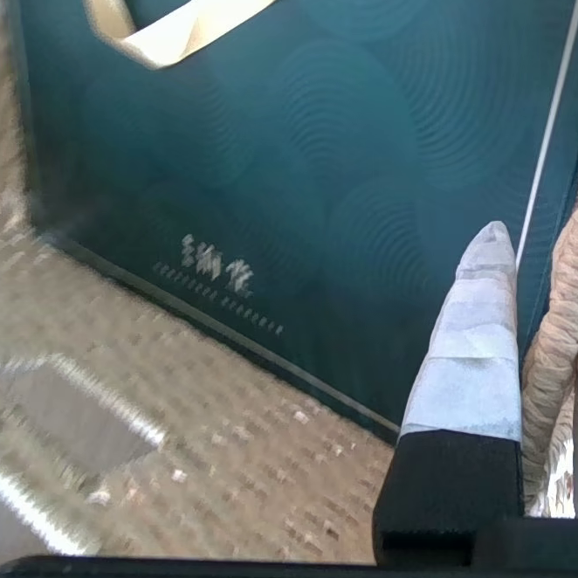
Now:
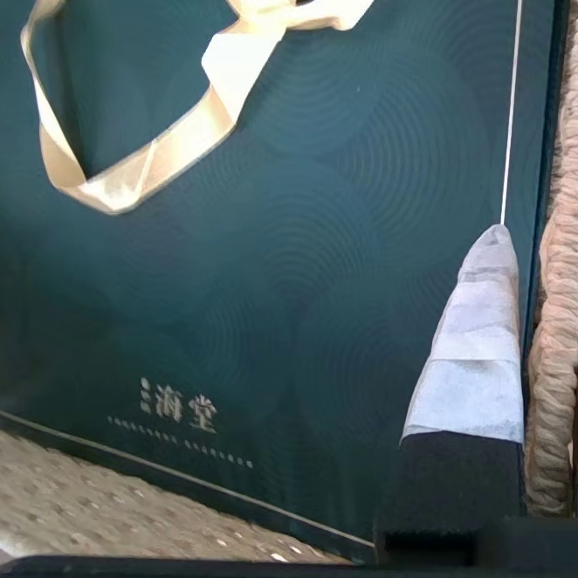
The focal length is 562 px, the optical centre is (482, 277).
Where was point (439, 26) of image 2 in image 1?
out of view
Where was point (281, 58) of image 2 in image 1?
out of view
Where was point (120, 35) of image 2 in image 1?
out of view
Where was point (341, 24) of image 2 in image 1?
out of view
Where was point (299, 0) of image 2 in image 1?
out of view
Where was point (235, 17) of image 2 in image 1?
out of view
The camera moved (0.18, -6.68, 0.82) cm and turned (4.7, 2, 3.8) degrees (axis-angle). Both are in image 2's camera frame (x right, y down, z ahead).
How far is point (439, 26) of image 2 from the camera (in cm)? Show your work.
Same point in image 1: out of view, so can't triangulate
Estimated depth ~ 16.7 cm
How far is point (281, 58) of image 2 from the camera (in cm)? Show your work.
Same point in image 1: out of view, so can't triangulate
Estimated depth ~ 19.2 cm
